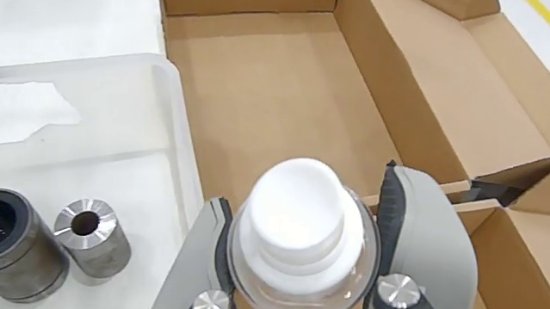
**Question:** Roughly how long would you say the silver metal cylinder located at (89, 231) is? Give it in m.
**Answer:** Approximately 0.059 m

